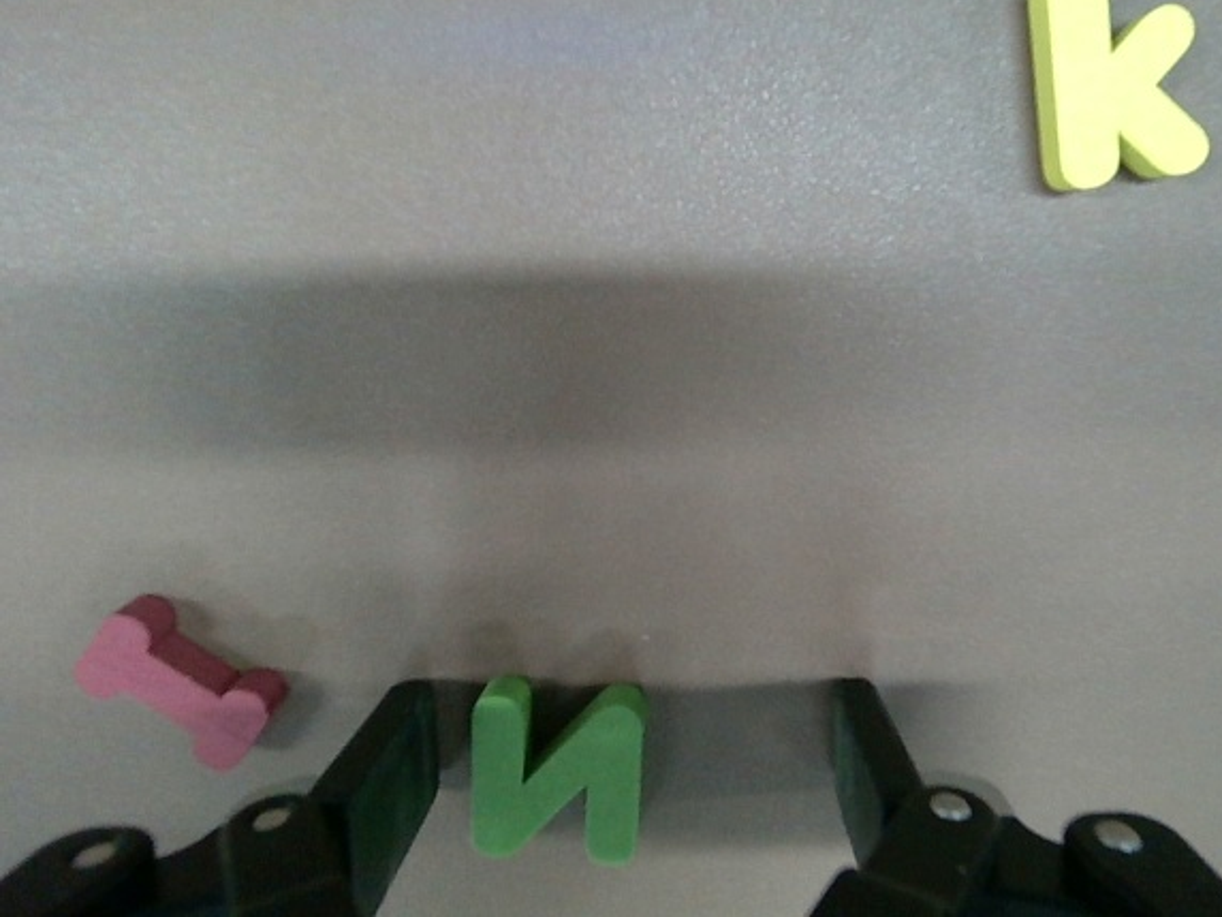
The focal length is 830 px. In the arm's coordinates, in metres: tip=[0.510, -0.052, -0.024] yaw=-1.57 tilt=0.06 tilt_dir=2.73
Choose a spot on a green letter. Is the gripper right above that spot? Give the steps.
Green letter: pixel (594, 755)
Where the gripper would land: (633, 708)
Offset right in the image ≈ -0.005 m
Offset up in the image ≈ 0.005 m, ignoring height (the point only appears below the landing spot because of the viewpoint)
Image right, in the arm's axes = (cos(yaw), sin(yaw)) = (cos(-1.57), sin(-1.57)) = (0.001, -1.000)
Image up, in the arm's axes = (-sin(yaw), cos(yaw)) = (1.000, 0.001)
Move = offset right × image right + offset up × image up = -0.005 × (0.001, -1.000) + 0.005 × (1.000, 0.001) = (0.005, 0.005) m
Target = tip + move = (0.510, -0.052) + (0.005, 0.005) = (0.515, -0.047) m
Distance to move = √(0.005² + 0.005²) = 0.007 m
Lined up (within 0.02 m)? 0.007 < 0.02, so yes
